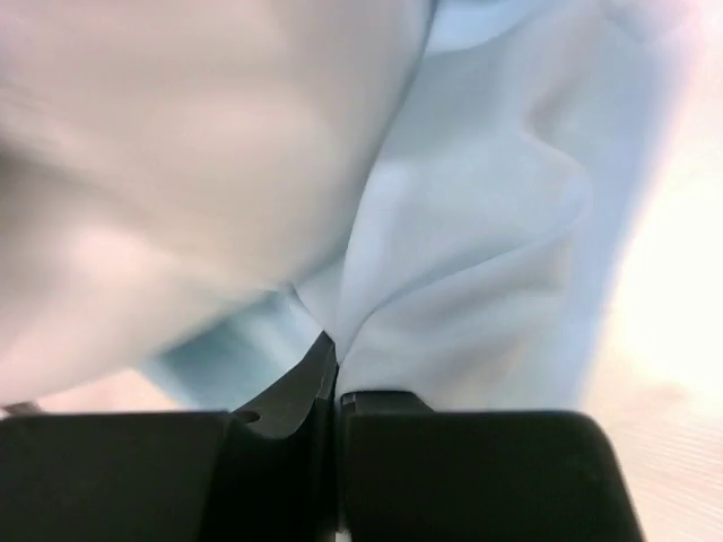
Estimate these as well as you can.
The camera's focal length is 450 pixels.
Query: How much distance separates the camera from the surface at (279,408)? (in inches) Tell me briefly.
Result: Seen from the camera, the surface at (279,408) lies at a depth of 3.1 in.
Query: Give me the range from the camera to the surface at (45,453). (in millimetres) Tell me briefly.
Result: The camera is separated from the surface at (45,453) by 32 mm.
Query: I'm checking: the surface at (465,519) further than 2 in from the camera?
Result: No
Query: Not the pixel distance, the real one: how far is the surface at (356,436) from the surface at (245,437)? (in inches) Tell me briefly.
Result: The Euclidean distance from the surface at (356,436) to the surface at (245,437) measures 0.4 in.
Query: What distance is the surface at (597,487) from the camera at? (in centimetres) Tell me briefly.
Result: Measured from the camera, the surface at (597,487) is 3.0 cm away.
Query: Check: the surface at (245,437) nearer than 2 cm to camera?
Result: No
